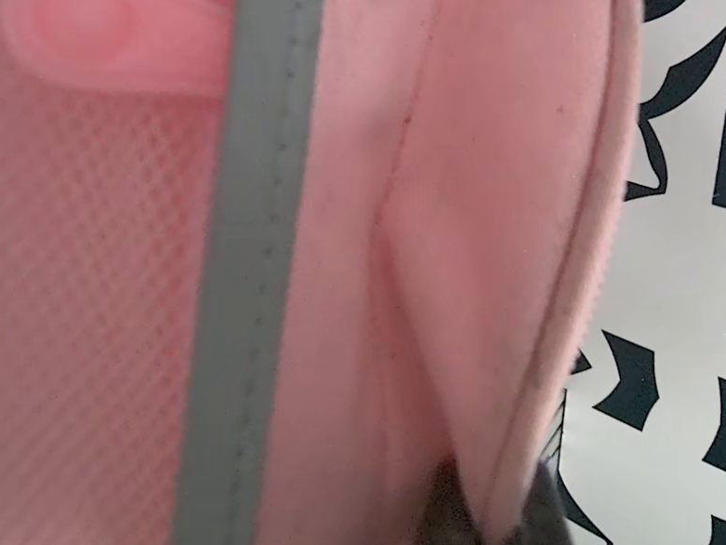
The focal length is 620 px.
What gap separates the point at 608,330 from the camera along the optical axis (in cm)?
65.6

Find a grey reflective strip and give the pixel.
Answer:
[275, 98]

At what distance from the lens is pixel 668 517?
27.18 inches

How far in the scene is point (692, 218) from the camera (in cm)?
55.0

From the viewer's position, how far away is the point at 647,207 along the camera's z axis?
575mm

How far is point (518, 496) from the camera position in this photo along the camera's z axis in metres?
0.08

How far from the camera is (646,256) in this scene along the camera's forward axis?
0.59 meters

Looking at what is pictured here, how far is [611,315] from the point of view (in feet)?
2.12

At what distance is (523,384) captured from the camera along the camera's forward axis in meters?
0.08
